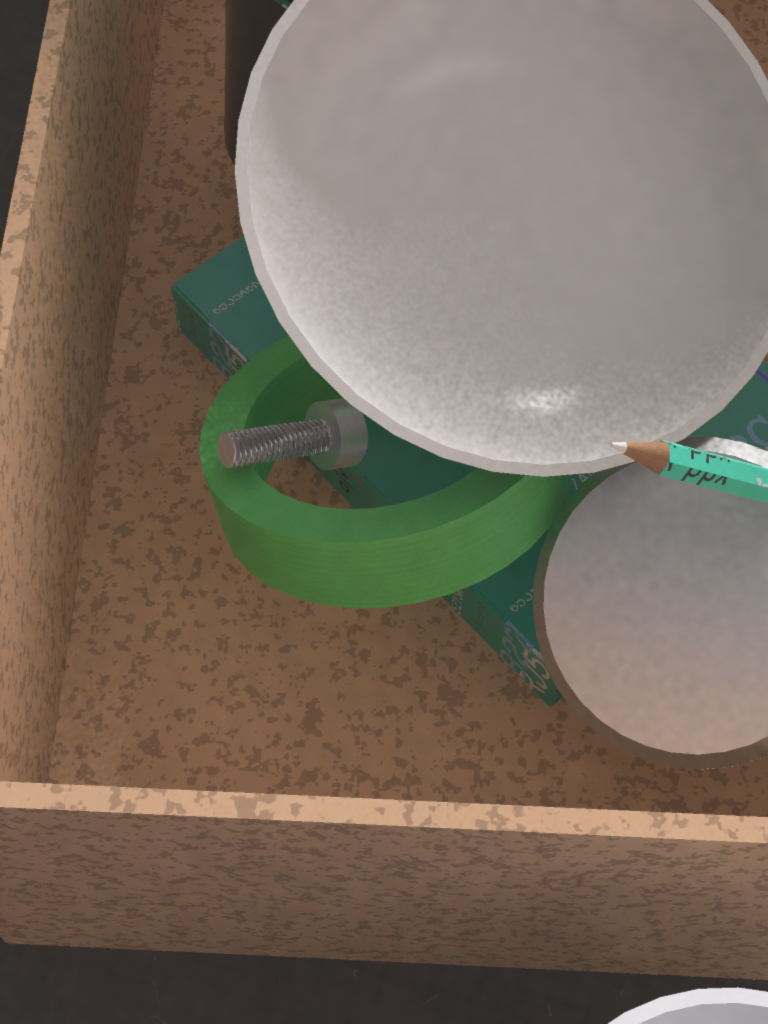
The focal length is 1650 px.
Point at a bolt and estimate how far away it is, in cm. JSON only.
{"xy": [315, 437], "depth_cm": 44.8}
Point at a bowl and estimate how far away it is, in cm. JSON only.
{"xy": [513, 218], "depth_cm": 44.9}
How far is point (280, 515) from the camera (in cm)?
42.6
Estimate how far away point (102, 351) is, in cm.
51.9
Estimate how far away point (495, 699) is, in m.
0.480
